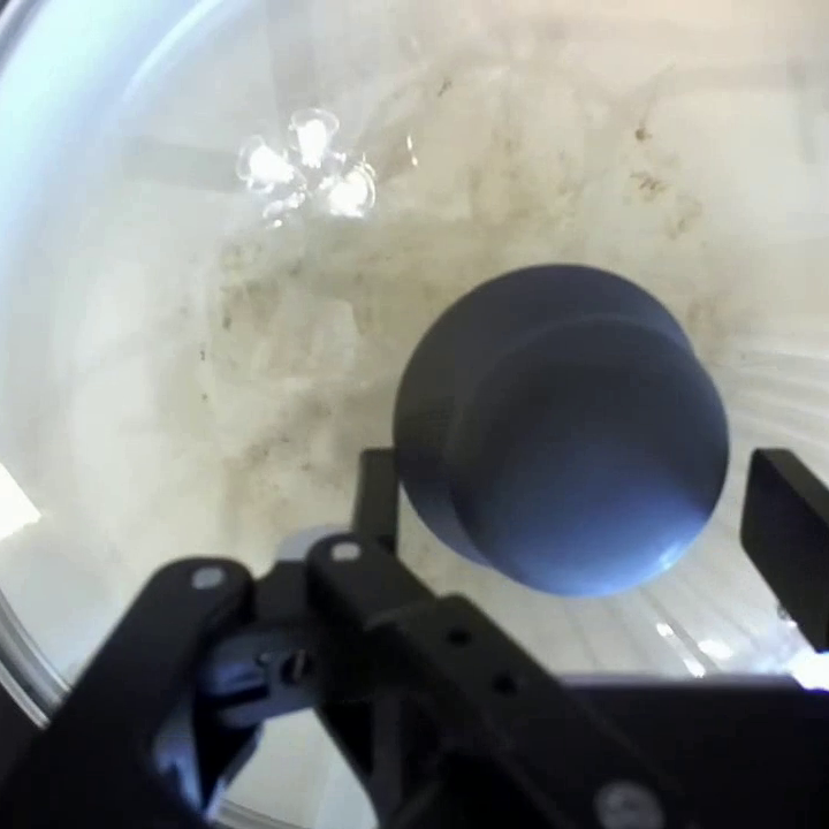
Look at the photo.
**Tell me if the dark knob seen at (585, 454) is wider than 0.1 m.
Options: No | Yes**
No

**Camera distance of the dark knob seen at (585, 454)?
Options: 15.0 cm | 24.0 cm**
15.0 cm

